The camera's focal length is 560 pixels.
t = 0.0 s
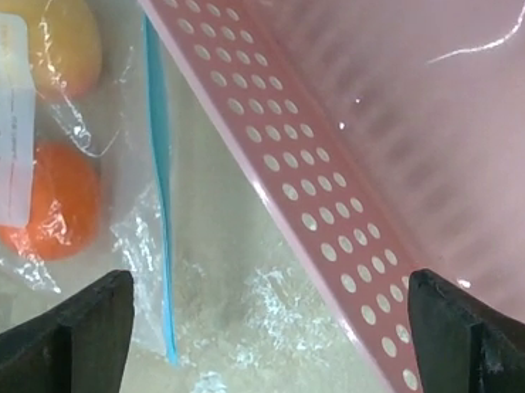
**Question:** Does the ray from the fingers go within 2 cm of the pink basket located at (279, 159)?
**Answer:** No

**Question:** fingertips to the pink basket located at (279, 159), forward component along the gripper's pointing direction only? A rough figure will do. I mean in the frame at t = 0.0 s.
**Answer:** Close to 9 cm.

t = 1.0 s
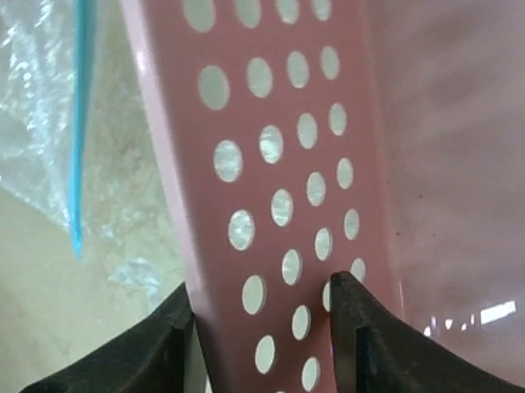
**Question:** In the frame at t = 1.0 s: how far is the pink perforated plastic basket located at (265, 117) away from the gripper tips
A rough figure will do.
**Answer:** 5 cm.

